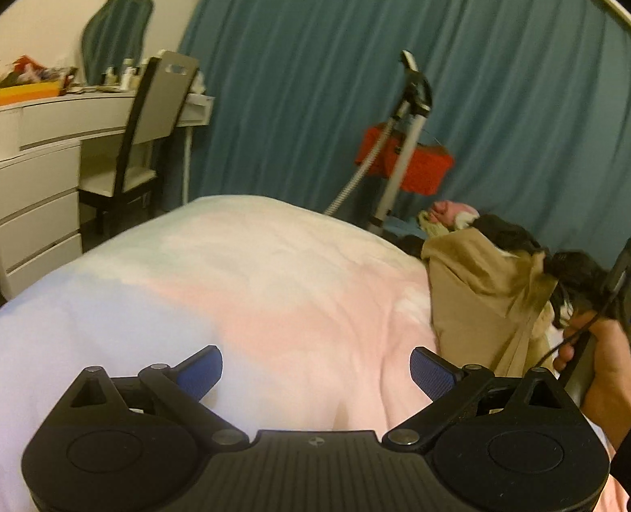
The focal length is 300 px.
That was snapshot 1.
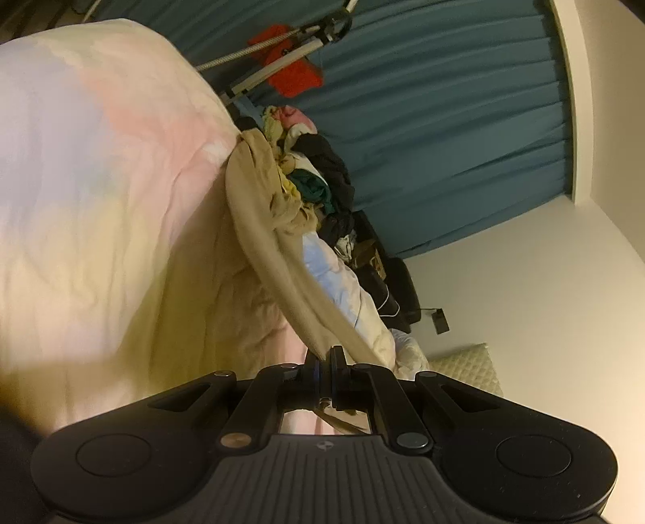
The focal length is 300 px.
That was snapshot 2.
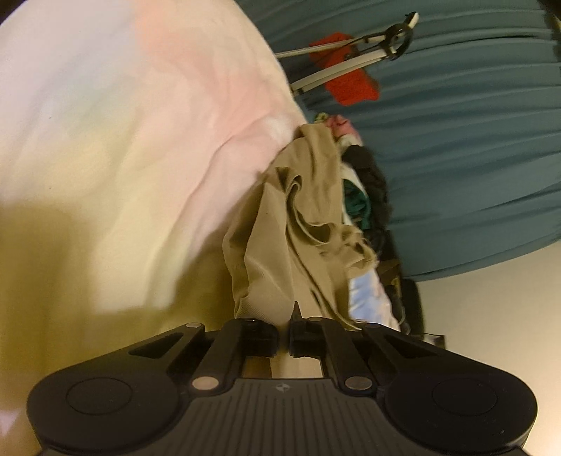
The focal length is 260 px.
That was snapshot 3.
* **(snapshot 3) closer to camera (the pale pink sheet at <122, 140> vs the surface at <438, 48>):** The pale pink sheet at <122, 140>.
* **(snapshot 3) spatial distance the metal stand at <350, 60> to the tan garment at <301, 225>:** 0.802 m.
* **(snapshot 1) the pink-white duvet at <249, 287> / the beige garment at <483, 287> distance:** 0.359 m.
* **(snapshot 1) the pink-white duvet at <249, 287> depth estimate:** 0.313 m.
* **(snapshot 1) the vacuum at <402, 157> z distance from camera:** 0.899 m.
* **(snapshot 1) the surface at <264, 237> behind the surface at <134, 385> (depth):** 0.329 m.
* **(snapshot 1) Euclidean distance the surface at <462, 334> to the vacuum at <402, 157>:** 0.700 m.
